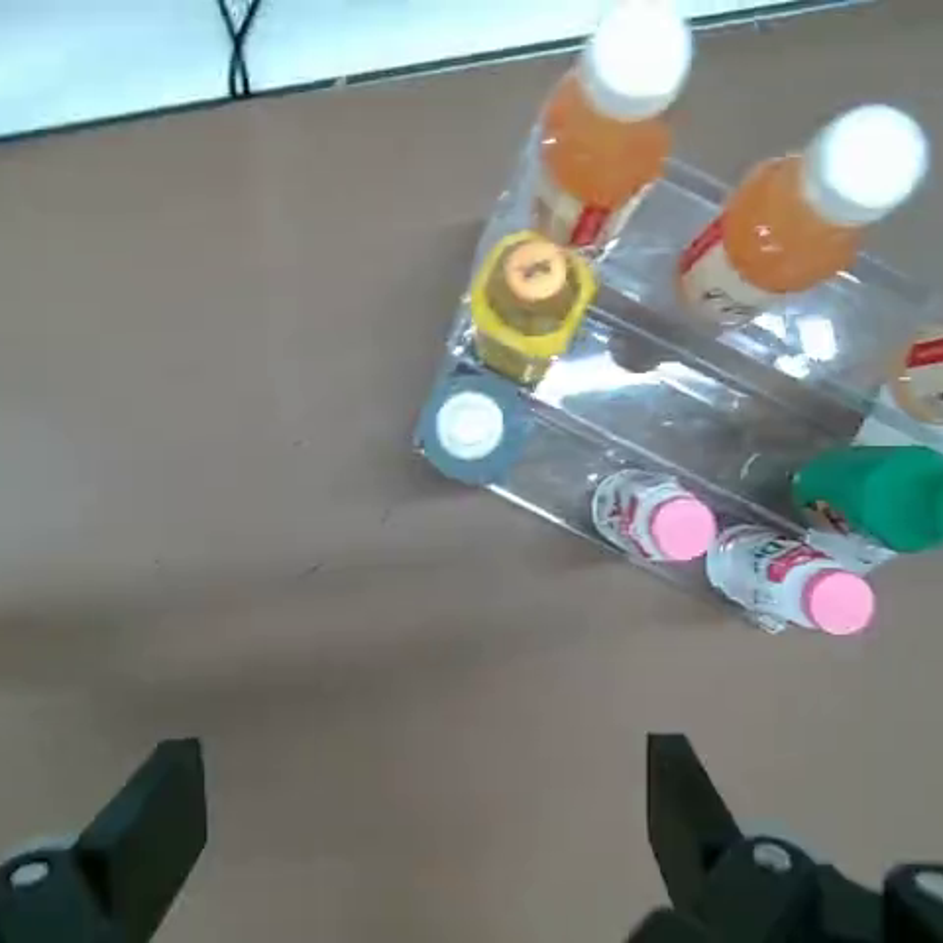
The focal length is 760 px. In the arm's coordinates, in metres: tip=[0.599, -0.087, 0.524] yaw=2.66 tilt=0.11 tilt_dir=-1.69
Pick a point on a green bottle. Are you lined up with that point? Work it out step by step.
Green bottle: pixel (900, 496)
Spot straight below the gripper: (490, 531)
Offset right in the picture ≈ 0.240 m
Offset up in the picture ≈ 0.039 m
Picture right, in the arm's axes = (cos(yaw), sin(yaw)) = (cos(2.66), sin(2.66)) = (-0.886, 0.463)
Picture up, in the arm's axes = (-sin(yaw), cos(yaw)) = (-0.463, -0.886)
Move = offset right · picture right + offset up · picture up = 0.240 · (-0.886, 0.463) + 0.039 · (-0.463, -0.886) = (-0.231, 0.077) m
Goal = tip + move = (0.599, -0.087) + (-0.231, 0.077) = (0.368, -0.010) m
Length of the move = √((-0.231)² + 0.077²) = 0.243 m
Lined up (within 0.02 m)? 0.243 ≥ 0.02, so no
